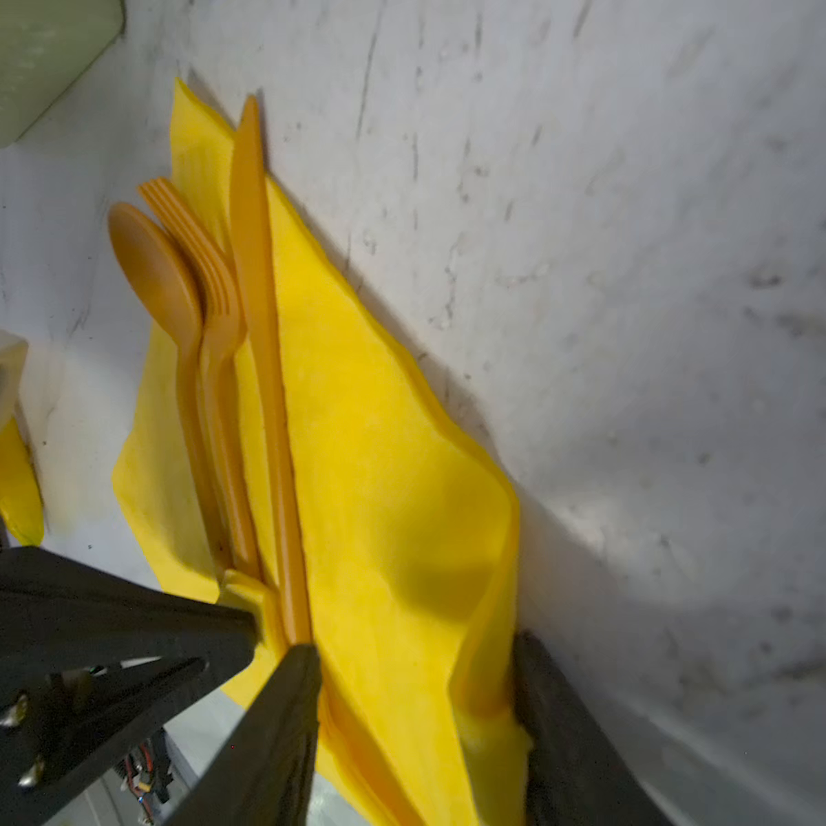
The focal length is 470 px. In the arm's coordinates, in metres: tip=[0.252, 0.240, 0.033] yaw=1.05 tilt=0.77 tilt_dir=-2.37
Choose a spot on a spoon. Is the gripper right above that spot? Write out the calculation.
Spoon: at (150, 259)
Spot straight below the gripper: (443, 630)
Gap right in the picture ≈ -0.107 m
Gap up in the picture ≈ 0.074 m
Picture right, in the arm's axes = (cos(yaw), sin(yaw)) = (cos(1.05), sin(1.05)) = (0.498, 0.867)
Picture up, in the arm's axes = (-sin(yaw), cos(yaw)) = (-0.867, 0.498)
Move = gap right × picture right + gap up × picture up = -0.107 × (0.498, 0.867) + 0.074 × (-0.867, 0.498) = (-0.117, -0.056) m
Goal = tip + move = (0.252, 0.240) + (-0.117, -0.056) = (0.135, 0.184) m
Length of the move = √((-0.117)² + (-0.056)²) = 0.130 m
Lined up (within 0.02 m)? 0.130 ≥ 0.02, so no
